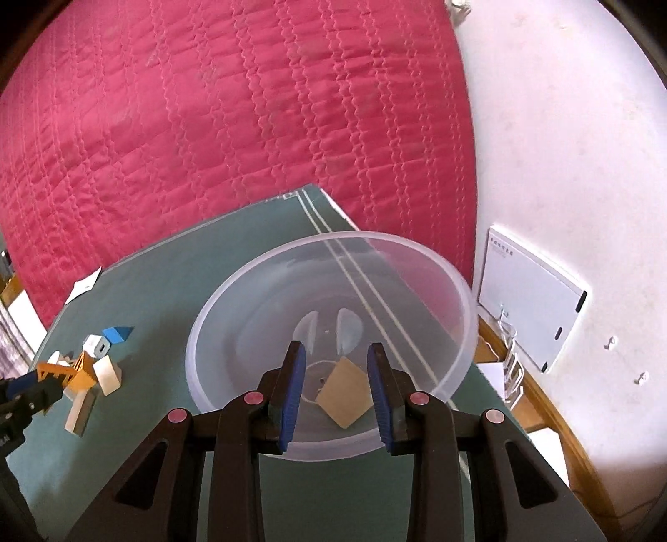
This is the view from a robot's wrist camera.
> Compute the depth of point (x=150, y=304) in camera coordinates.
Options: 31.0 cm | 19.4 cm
31.0 cm
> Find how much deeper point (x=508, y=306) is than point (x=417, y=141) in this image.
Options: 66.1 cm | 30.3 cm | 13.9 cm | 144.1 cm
13.9 cm
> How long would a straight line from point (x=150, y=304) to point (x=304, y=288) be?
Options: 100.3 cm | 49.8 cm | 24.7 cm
24.7 cm
